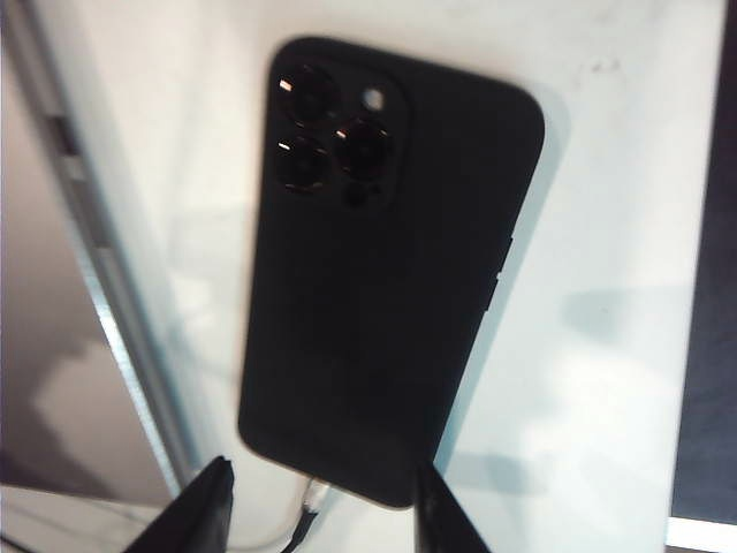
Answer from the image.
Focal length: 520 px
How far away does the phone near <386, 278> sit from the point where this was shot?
17.1 centimetres

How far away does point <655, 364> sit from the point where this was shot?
16.7 centimetres

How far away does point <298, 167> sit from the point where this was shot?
16.2 centimetres

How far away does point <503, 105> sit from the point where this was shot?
13.9 centimetres

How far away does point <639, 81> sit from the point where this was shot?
13.6 centimetres

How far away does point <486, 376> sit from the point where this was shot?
18.8 centimetres

